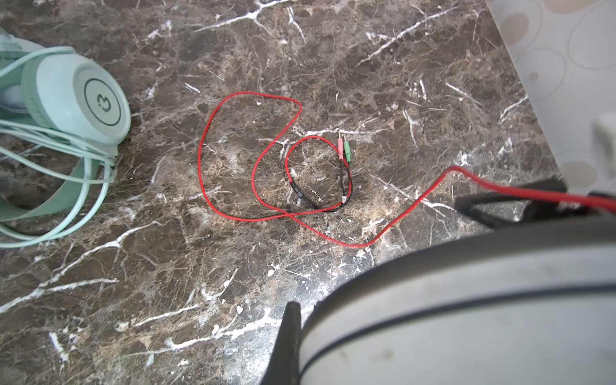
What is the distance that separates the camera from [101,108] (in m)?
0.262

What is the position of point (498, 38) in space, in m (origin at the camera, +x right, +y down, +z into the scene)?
(0.410, -0.307, 0.458)

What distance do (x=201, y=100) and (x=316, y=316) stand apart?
361 millimetres

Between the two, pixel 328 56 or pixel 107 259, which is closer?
pixel 107 259

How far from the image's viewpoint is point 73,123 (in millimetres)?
234

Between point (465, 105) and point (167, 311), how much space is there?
23.76 inches

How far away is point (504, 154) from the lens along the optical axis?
422 millimetres

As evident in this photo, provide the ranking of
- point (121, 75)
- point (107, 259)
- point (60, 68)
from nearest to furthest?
1. point (60, 68)
2. point (107, 259)
3. point (121, 75)

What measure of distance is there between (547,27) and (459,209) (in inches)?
20.62

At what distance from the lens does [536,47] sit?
47.0cm

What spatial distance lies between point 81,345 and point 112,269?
0.091 meters

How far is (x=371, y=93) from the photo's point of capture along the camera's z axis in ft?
1.280

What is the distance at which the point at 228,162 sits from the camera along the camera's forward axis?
334 millimetres

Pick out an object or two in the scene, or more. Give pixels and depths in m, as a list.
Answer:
- mint green headphones (76,100): 0.229 m

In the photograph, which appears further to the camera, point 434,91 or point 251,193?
point 434,91

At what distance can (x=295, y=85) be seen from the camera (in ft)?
1.209

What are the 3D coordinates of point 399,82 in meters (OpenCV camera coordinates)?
(0.175, -0.192, 0.403)

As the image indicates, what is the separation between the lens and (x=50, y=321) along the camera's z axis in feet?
0.897
